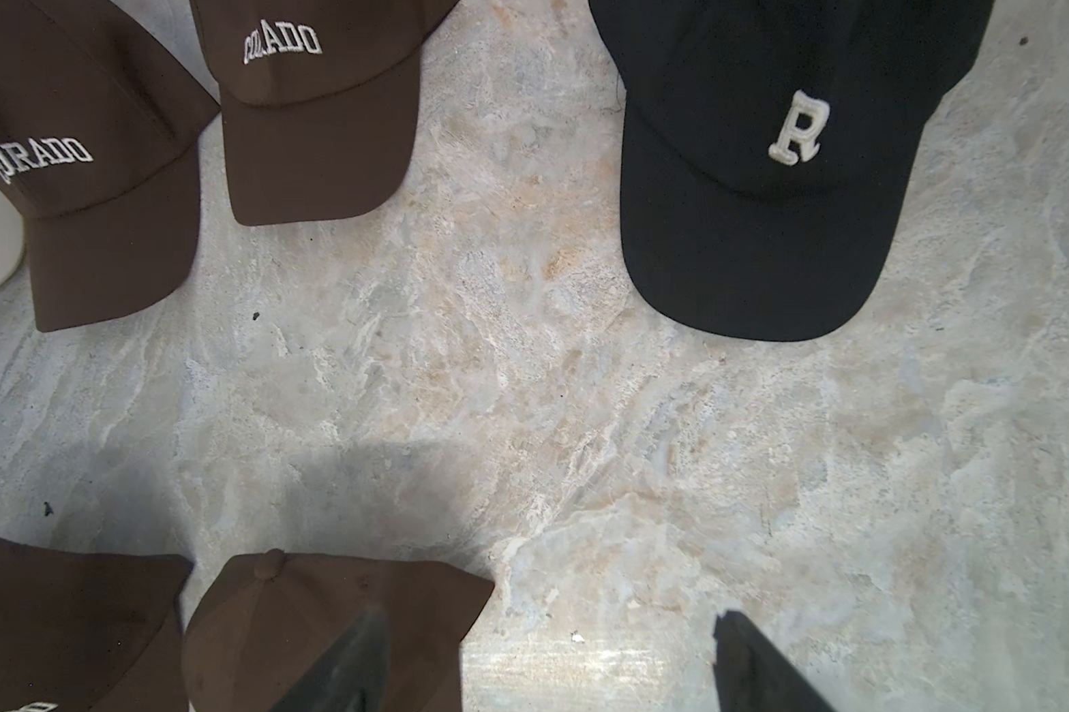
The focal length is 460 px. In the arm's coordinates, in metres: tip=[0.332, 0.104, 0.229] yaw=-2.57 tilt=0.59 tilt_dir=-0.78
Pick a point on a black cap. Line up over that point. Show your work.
Black cap: at (789, 73)
Where the gripper would land: (605, 496)
Gap right in the picture: about 0.096 m
Gap up in the picture: about 0.209 m
Picture right, in the arm's axes = (cos(yaw), sin(yaw)) = (cos(-2.57), sin(-2.57)) = (-0.841, -0.541)
Picture up, in the arm's axes = (-sin(yaw), cos(yaw)) = (0.541, -0.841)
Move = gap right * picture right + gap up * picture up = 0.096 * (-0.841, -0.541) + 0.209 * (0.541, -0.841) = (0.032, -0.228) m
Goal = tip + move = (0.332, 0.104) + (0.032, -0.228) = (0.364, -0.124) m
Distance to move = sqrt(0.032^2 + (-0.228)^2) = 0.230 m
Lined up already (within 0.02 m)? 0.230 >= 0.02, so no
